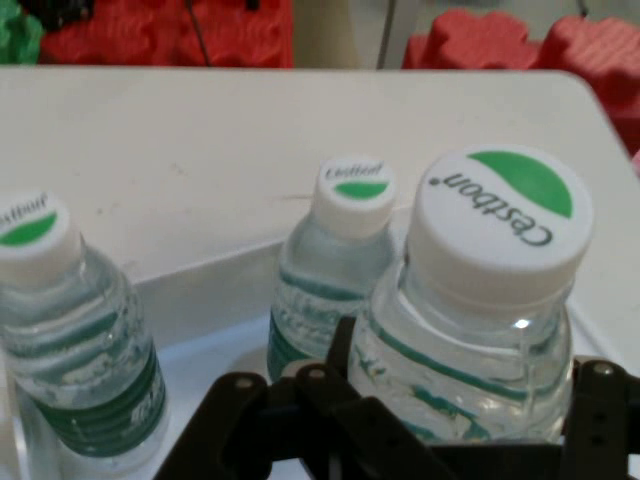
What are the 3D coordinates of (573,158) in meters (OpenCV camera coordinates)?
(0.226, -0.072, 0.545)

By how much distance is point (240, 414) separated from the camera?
0.392 feet

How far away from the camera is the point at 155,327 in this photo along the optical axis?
37.2 cm

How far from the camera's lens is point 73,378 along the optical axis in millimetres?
253

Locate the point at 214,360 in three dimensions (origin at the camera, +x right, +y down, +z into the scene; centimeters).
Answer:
(-6.9, 7.9, 39.3)

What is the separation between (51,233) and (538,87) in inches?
20.84

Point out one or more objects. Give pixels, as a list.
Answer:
- held bottle (481, 319)

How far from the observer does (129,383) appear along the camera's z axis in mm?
278

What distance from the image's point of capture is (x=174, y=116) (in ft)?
1.800

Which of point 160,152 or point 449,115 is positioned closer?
point 160,152

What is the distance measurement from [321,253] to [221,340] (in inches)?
6.86

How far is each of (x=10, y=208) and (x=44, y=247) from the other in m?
0.021

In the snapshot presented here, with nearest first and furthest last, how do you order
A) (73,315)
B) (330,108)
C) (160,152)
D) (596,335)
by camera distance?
1. (73,315)
2. (596,335)
3. (160,152)
4. (330,108)

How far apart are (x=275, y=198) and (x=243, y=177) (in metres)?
0.035

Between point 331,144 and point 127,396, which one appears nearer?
point 127,396

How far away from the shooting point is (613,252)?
47.7 centimetres

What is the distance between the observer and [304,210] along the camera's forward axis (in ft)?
1.593

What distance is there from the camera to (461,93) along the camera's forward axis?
23.49 inches
